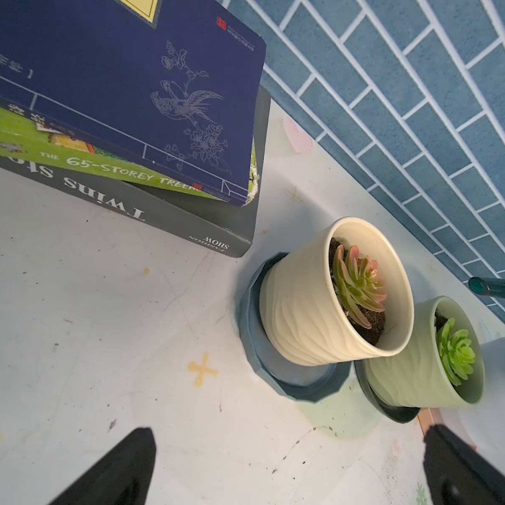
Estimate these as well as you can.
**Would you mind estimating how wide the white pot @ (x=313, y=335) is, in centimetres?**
13.0 cm

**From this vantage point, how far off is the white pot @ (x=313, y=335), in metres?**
0.209 m

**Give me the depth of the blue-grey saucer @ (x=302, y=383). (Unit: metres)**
0.262 m

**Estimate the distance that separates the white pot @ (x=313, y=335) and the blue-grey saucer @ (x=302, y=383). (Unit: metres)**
0.075 m

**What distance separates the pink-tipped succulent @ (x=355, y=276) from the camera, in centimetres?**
22.1 cm

